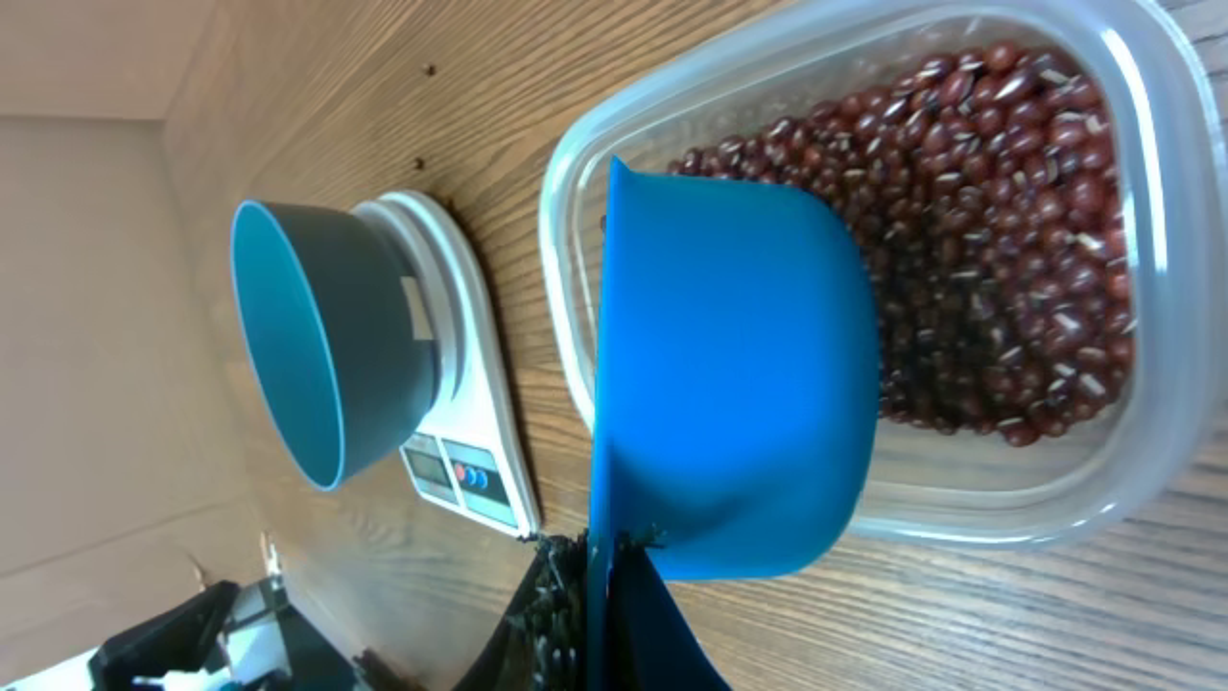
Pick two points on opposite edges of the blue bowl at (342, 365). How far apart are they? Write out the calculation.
Real span ≈ 13.7 cm
Opposite edges: (291, 205), (378, 458)
Span in pixels = √((378 - 291)² + (458 - 205)²) = 268 px
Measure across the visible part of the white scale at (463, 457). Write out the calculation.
Real span ≈ 21.6 cm
Opposite edges: (404, 193), (478, 520)
Span in pixels = √((478 - 404)² + (520 - 193)²) = 335 px
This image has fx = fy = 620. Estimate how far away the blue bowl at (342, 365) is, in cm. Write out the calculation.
Distance = focal length × real span / span in pixels = 620 × 13.7 / 268 = 31.7 cm
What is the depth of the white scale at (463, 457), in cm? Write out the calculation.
Distance = focal length × real span / span in pixels = 620 × 21.6 / 335 = 40.0 cm
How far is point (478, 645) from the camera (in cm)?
50.5
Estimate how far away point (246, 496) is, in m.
1.047
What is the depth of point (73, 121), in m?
0.863
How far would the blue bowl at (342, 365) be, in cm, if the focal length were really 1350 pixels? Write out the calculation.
Distance = focal length × real span / span in pixels = 1350 × 13.7 / 268 = 69.0 cm
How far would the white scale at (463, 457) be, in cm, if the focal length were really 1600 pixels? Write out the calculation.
Distance = focal length × real span / span in pixels = 1600 × 21.6 / 335 = 103.2 cm
